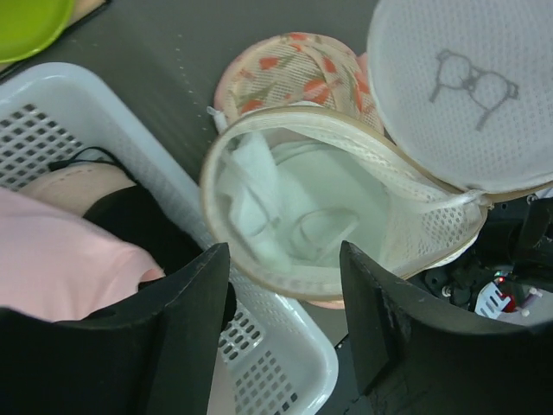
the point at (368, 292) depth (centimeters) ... 9.8
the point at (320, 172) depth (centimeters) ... 34.1
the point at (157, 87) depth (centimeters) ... 36.3
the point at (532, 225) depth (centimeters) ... 32.6
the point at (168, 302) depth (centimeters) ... 8.2
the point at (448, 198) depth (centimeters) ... 23.0
